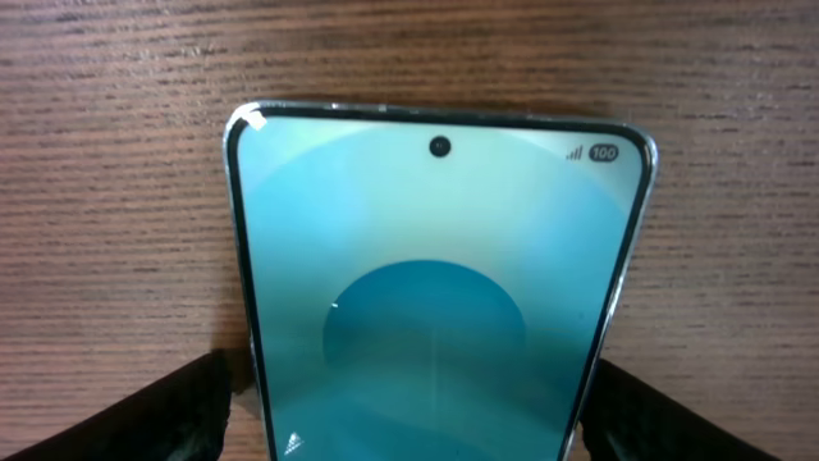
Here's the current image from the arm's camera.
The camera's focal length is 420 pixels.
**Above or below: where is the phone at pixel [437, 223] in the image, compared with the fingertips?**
above

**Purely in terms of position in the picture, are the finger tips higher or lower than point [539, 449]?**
higher

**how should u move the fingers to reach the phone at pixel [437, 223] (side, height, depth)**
right 6 mm, up 42 mm and back 6 mm

